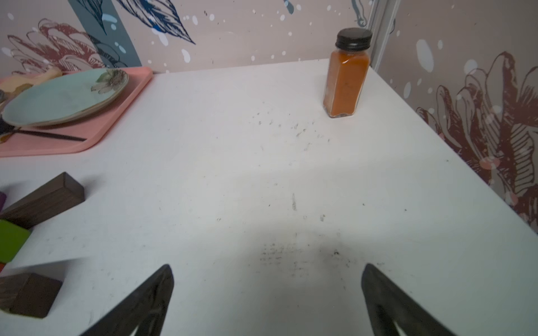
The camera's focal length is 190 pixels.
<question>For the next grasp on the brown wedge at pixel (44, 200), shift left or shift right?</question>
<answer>left</answer>
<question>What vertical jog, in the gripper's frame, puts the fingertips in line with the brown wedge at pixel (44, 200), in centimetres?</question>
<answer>down: 3 centimetres</answer>
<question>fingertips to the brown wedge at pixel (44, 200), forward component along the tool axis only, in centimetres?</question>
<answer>approx. 10 centimetres</answer>
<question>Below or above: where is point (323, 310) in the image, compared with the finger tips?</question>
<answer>below</answer>
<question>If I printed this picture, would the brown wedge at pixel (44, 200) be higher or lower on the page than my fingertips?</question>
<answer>higher</answer>
